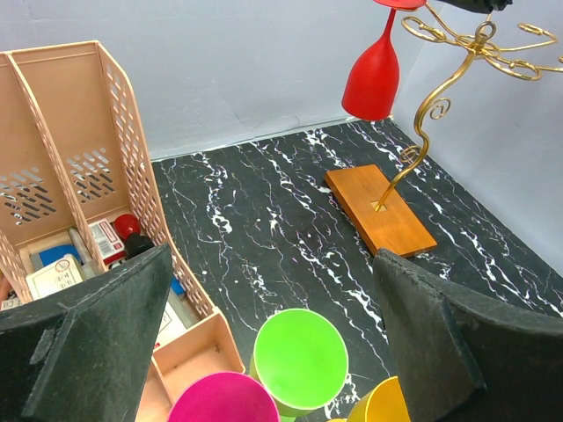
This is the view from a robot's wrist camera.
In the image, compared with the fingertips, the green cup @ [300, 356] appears lower.
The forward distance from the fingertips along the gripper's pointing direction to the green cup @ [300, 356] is 0.9 inches.
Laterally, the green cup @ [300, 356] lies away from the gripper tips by 1.0 inches to the right.
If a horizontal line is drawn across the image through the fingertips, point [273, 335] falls below it.
